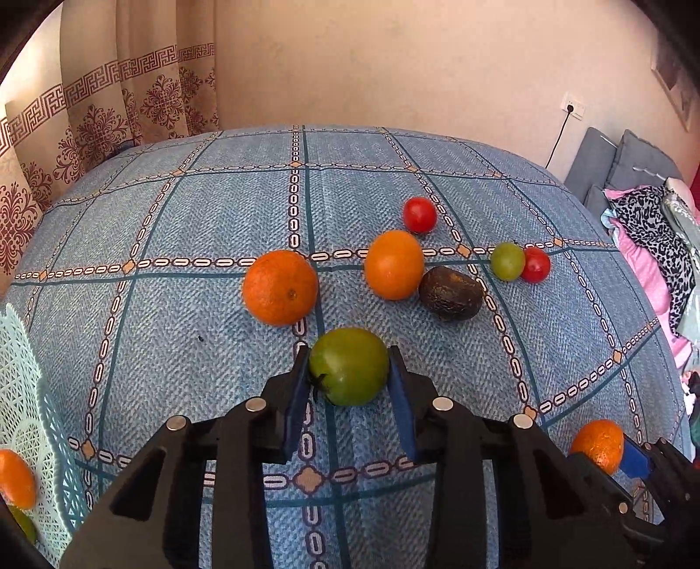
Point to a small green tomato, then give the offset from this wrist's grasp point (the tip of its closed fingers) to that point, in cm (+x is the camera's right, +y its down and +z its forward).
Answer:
(507,261), offset (11.4, -5.3, 3.6)

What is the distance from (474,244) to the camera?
19.8cm

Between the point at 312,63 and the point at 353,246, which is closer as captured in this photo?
the point at 353,246

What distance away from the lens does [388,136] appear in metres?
0.335

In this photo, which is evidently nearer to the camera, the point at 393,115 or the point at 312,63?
the point at 312,63

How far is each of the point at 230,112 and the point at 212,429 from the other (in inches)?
40.73

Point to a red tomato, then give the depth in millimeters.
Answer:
(536, 264), 169 millimeters

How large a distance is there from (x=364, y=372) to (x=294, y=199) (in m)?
0.157

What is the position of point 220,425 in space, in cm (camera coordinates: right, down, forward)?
(-3.7, 4.1, 6.6)

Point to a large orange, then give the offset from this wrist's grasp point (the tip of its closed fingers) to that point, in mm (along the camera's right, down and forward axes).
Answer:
[280,287], offset (-30, -35, -9)

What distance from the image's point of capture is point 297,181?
225 millimetres

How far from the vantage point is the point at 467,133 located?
2.912ft

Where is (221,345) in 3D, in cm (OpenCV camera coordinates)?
(-6.6, 3.1, 12.9)

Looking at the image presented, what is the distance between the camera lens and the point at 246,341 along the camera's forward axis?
133mm

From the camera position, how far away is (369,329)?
146 mm

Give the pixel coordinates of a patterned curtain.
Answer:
(109, 114)

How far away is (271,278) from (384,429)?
0.287 ft

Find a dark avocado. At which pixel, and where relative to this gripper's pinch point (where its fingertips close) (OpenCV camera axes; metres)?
(451, 294), offset (0.055, -0.031, 0.004)

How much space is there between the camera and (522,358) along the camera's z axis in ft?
0.457

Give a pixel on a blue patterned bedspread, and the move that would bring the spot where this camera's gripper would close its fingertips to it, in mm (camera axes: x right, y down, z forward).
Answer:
(183, 332), offset (-90, -10, -2)

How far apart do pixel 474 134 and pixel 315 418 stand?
116.3 centimetres

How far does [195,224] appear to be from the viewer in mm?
178

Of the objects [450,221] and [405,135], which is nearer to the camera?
[450,221]
